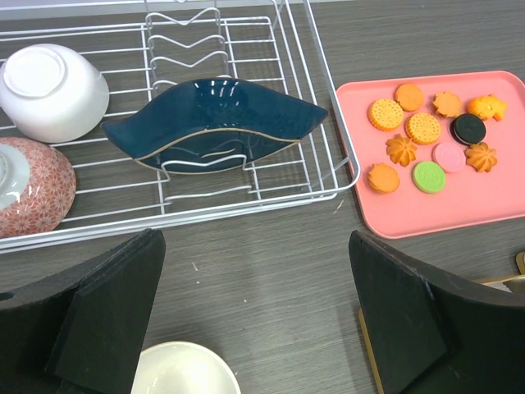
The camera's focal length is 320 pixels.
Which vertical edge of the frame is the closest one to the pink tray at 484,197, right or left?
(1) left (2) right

2

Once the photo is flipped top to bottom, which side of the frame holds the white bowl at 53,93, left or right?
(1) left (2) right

1

